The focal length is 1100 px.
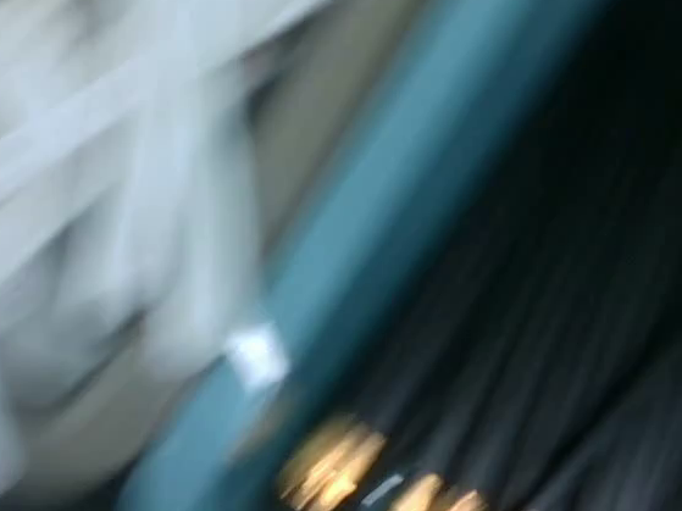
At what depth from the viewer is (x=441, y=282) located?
0.33 m

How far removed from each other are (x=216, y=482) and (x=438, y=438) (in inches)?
4.08

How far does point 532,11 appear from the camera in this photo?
326 millimetres

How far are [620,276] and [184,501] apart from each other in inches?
6.59

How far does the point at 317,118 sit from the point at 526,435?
129 mm

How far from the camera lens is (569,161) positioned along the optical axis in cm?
34.6

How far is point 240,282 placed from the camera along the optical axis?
24.2 centimetres

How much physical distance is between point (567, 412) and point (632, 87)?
103 mm

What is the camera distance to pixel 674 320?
342 millimetres

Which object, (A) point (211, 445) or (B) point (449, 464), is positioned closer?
(A) point (211, 445)

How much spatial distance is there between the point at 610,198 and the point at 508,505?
0.10 m

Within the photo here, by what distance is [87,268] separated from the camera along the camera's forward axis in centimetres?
24.8

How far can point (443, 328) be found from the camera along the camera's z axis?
331mm

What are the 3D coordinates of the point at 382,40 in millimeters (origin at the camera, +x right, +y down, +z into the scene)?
(9, -49, 259)

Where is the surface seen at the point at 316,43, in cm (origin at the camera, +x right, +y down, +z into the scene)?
(-0.6, -4.8, 25.7)

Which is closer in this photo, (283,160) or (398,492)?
(283,160)

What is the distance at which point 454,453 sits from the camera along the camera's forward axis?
0.33 metres

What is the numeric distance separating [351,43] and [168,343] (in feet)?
0.27

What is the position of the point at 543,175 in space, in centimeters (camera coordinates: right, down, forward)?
(6.1, -2.4, 34.4)

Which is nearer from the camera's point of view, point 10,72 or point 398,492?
point 10,72

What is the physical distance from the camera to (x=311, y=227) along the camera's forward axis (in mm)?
247
